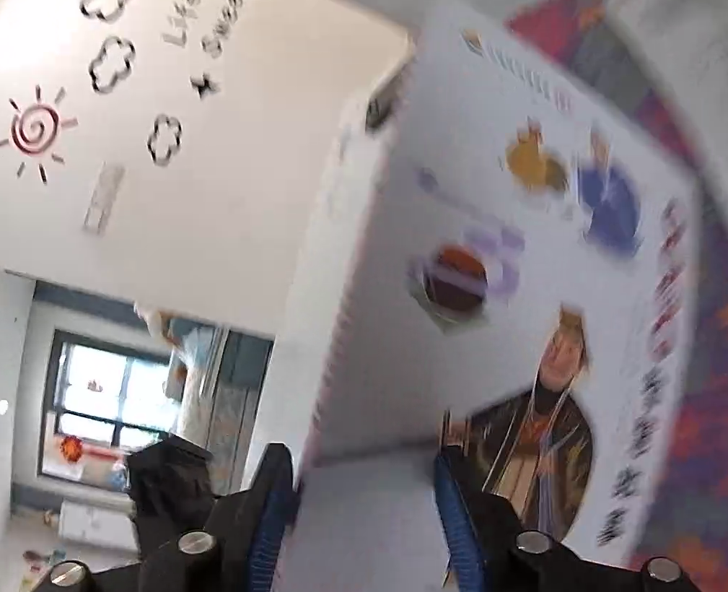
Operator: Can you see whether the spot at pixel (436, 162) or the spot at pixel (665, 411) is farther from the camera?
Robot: the spot at pixel (665, 411)
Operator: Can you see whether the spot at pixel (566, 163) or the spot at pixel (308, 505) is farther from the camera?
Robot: the spot at pixel (566, 163)
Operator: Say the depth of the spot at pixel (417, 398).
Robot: 12.5 centimeters
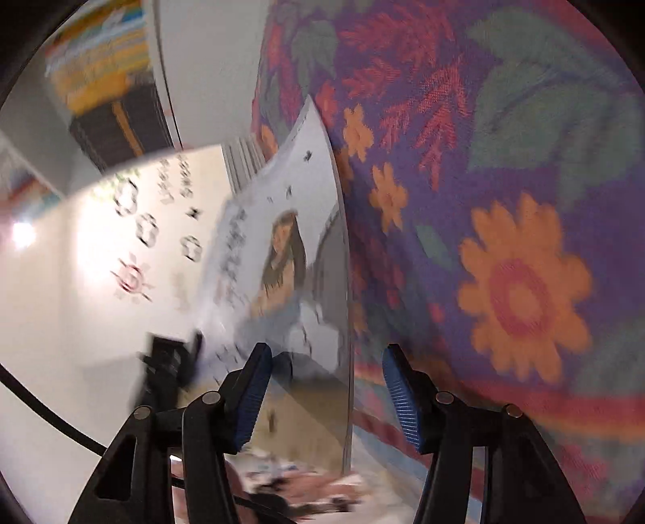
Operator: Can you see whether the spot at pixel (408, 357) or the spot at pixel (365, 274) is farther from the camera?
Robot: the spot at pixel (365, 274)
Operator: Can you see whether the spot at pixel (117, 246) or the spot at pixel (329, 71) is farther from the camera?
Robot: the spot at pixel (117, 246)
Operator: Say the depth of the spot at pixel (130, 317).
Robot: 124.4 centimeters
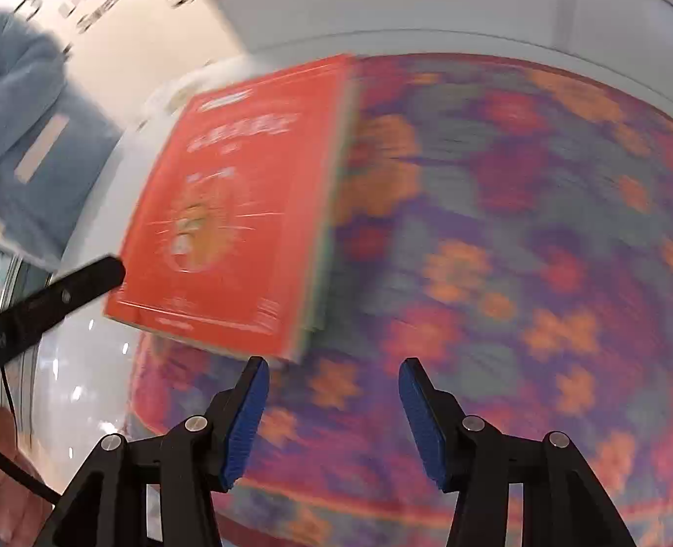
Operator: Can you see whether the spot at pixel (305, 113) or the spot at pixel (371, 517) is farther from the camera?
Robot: the spot at pixel (305, 113)
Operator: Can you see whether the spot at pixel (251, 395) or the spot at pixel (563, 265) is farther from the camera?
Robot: the spot at pixel (563, 265)
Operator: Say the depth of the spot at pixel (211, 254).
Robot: 19.3 centimeters
